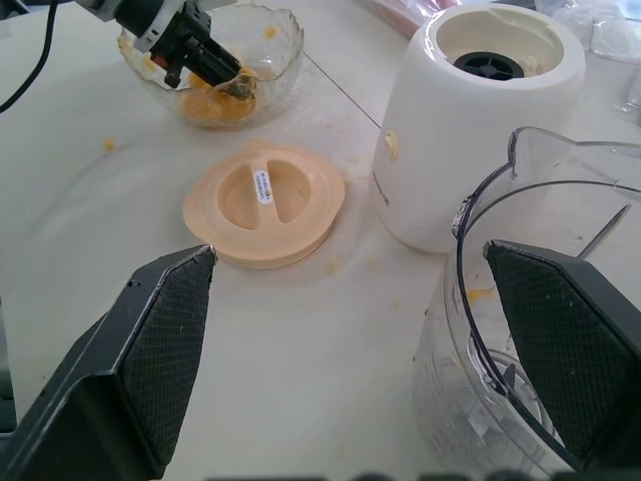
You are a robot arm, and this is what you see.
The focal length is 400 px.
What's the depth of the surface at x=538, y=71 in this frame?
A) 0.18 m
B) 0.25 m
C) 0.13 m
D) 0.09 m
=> B)
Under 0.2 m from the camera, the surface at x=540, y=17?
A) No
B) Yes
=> A)
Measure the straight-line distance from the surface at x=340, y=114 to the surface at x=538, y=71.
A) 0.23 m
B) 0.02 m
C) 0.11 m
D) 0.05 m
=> A)
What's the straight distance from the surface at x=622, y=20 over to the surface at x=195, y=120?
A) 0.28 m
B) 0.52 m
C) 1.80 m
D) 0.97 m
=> B)
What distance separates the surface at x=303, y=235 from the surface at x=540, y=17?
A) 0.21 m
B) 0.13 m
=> A)
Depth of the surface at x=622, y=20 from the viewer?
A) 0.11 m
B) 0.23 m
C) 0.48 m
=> C)
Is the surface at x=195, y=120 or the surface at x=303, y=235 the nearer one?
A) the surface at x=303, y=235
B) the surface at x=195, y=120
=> A)
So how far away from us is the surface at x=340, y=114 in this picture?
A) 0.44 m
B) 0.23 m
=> A)
